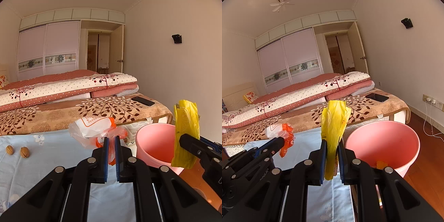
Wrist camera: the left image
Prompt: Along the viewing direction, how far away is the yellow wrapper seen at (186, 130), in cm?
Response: 11.0 cm

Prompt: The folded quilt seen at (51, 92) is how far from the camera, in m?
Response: 0.571 m

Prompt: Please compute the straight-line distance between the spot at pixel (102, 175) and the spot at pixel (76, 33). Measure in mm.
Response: 2870 mm

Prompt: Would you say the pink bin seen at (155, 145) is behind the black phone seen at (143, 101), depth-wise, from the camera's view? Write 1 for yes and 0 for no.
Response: 0

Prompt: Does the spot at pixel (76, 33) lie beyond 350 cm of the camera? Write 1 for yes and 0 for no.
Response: 0

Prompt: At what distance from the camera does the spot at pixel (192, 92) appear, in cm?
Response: 101.9 cm

